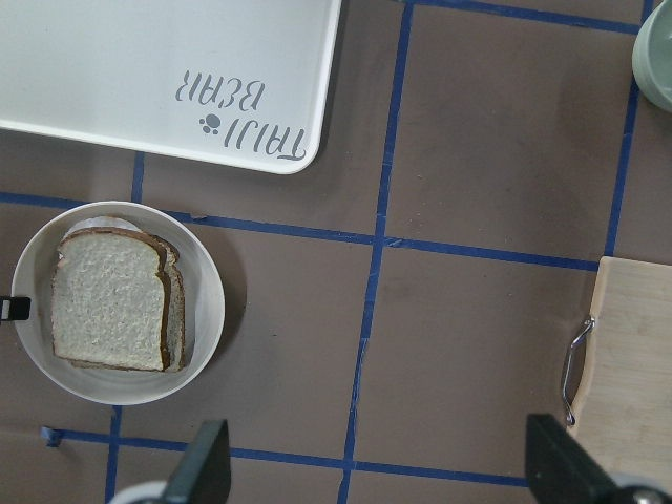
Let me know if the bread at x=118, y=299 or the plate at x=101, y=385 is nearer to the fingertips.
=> bread
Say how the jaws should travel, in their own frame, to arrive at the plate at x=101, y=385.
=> 9.8 inches to the left, 4.4 inches down, 12.5 inches forward
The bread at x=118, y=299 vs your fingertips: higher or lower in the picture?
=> higher
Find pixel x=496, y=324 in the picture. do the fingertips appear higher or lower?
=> lower
